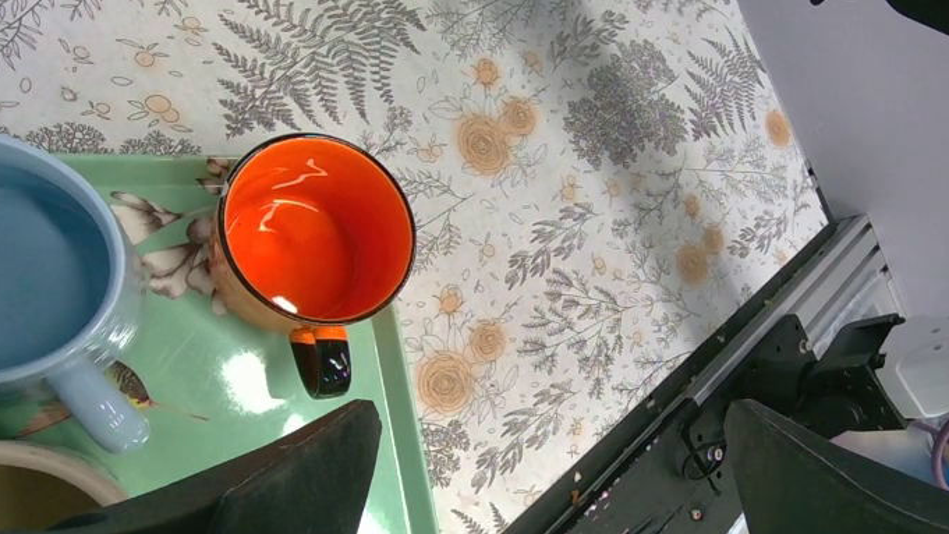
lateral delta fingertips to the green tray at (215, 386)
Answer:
Left 18.3 cm
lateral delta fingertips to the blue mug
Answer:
Left 23.6 cm
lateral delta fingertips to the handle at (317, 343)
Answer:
Left 11.3 cm
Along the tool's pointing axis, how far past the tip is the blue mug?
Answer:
12.0 cm
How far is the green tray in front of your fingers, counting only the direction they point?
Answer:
9.8 cm
